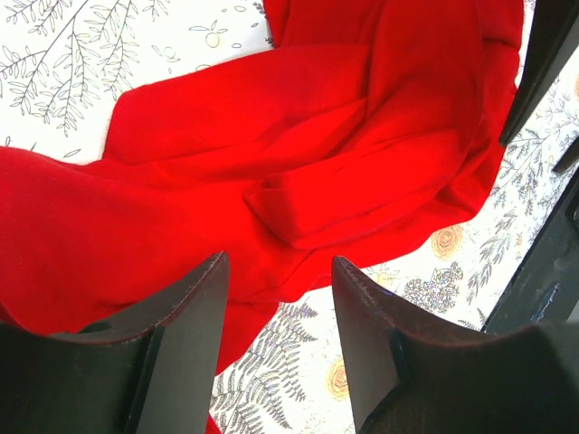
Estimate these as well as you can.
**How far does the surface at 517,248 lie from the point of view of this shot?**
Approximately 361mm.

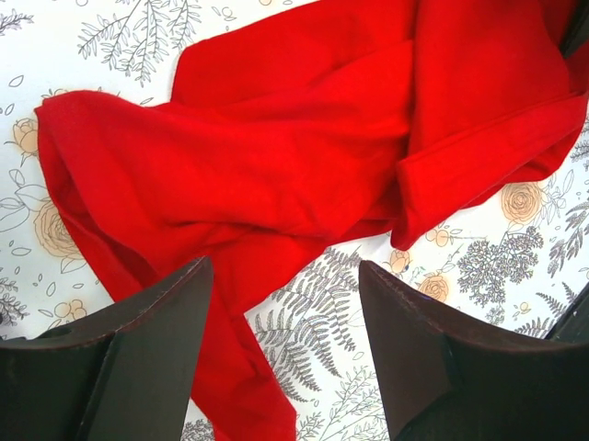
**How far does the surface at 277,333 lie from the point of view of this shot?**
Approximately 251mm.

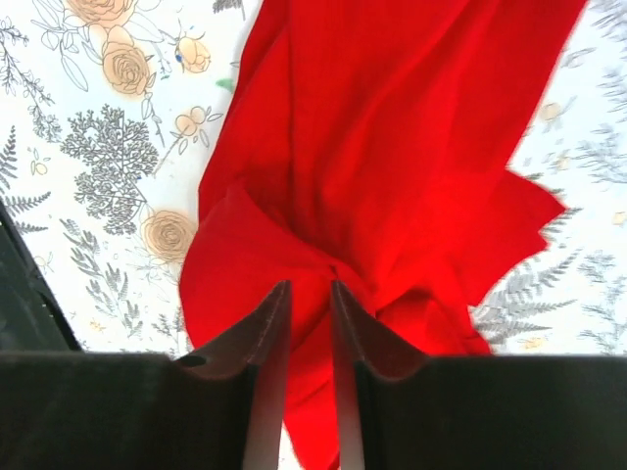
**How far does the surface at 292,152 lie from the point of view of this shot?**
Approximately 209mm.

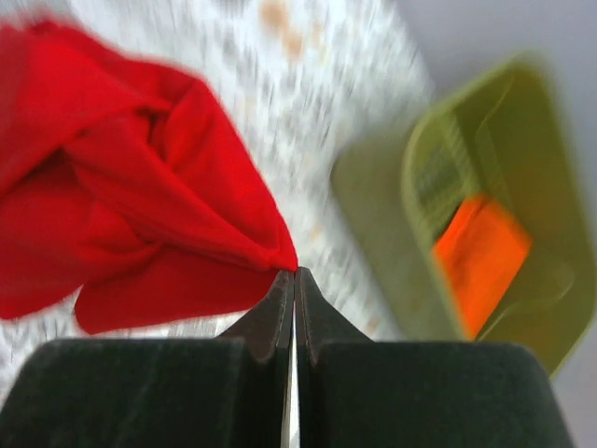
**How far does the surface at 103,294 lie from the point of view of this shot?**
Approximately 219mm.

